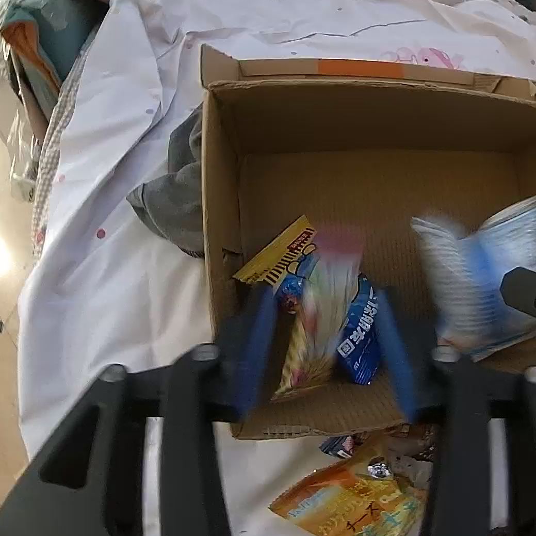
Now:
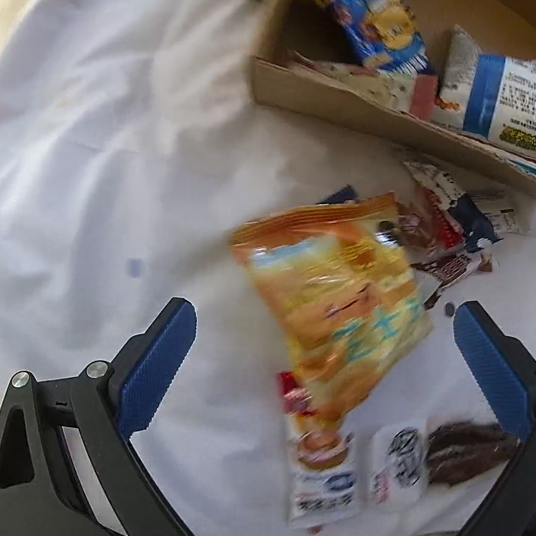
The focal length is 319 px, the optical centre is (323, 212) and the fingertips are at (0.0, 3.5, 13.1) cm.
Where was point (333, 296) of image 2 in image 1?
[349, 516]
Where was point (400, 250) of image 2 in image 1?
[387, 481]
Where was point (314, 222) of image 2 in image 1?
[321, 479]
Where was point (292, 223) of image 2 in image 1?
[307, 483]
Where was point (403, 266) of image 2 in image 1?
[393, 489]
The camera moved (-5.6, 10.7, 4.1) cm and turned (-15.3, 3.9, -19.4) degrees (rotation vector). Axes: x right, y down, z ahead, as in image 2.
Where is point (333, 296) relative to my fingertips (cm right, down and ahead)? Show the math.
Same point in image 1: (349, 516)
Lens distortion: too large to triangulate
Depth by eye ≈ 13.2 cm
Right of the camera = (x - centre x) × depth / focal length = (333 - 323) × 13.2 / 319 = 0.4 cm
Down from the camera = (y - centre y) × depth / focal length = (296 - 212) × 13.2 / 319 = 3.5 cm
From the fingertips = (right, down, depth) - fingertips = (0.4, 3.5, 13.2) - (0.0, 3.5, 13.1) = (0.4, 0.0, 0.1) cm
Between the fingers? yes
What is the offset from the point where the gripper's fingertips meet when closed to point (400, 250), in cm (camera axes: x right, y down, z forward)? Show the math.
Same point in image 1: (387, 481)
Lens distortion: too large to triangulate
Depth by eye ≈ 14.3 cm
Right of the camera = (x - centre x) × depth / focal length = (400 - 323) × 14.3 / 319 = 3.5 cm
Down from the camera = (y - centre y) × depth / focal length = (250 - 212) × 14.3 / 319 = 1.7 cm
From the fingertips = (right, down, depth) - fingertips = (3.5, 1.7, 14.3) - (0.0, 3.5, 13.1) = (3.5, -1.8, 1.2) cm
Between the fingers? no
